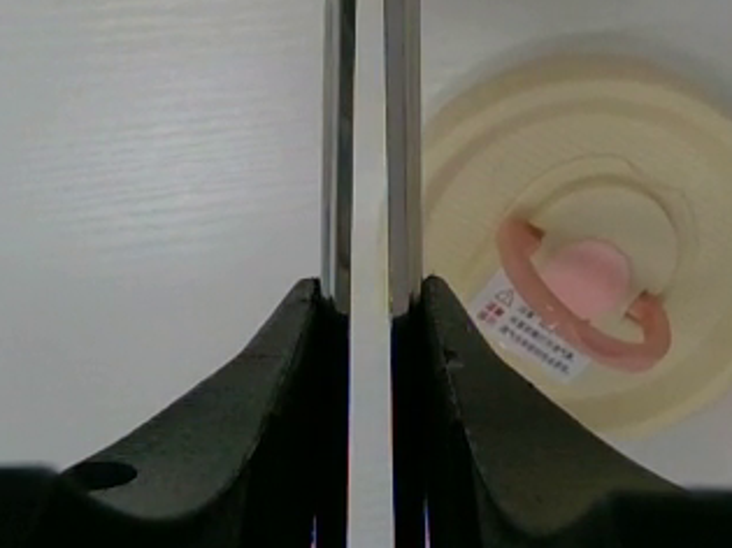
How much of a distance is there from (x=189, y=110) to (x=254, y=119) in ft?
0.06

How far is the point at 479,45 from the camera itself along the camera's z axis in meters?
0.24

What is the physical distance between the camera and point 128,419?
1.003 ft

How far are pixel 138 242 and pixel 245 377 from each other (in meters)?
0.18

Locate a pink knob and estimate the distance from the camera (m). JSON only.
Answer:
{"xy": [586, 282], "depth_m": 0.254}

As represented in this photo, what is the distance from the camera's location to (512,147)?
0.24 m

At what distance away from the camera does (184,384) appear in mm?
298

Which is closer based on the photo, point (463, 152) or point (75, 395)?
point (463, 152)

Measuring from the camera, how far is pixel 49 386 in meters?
0.30

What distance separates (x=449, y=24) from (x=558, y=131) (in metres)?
0.04

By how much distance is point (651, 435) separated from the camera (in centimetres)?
30.1

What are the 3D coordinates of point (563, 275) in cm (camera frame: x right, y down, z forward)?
(5.5, 0.0, 25.3)

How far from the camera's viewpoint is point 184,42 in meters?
0.24

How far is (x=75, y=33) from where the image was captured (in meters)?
0.24

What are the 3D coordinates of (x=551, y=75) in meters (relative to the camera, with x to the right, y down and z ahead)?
(0.049, -0.053, 0.236)

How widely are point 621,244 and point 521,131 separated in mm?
44

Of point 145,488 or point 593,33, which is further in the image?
point 593,33

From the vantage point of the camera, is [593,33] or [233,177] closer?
[593,33]
